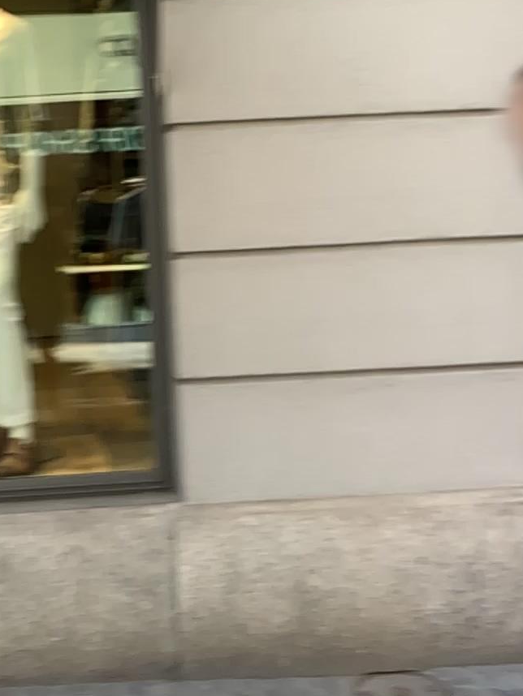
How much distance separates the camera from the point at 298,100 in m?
4.05

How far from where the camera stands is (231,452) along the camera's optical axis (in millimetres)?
4177

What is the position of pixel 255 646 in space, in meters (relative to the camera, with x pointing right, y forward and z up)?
(-0.02, 4.23, -0.95)

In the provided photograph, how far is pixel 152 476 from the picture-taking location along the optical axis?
4207 mm

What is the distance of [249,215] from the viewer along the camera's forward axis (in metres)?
4.08

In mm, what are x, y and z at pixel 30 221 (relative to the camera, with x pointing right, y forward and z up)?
(-784, 4366, 429)

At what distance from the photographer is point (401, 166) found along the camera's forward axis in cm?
413

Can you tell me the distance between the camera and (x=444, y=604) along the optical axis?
14.1 feet

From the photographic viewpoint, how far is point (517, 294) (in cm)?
425

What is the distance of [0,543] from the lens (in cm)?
409

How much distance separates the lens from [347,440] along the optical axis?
4.22 meters
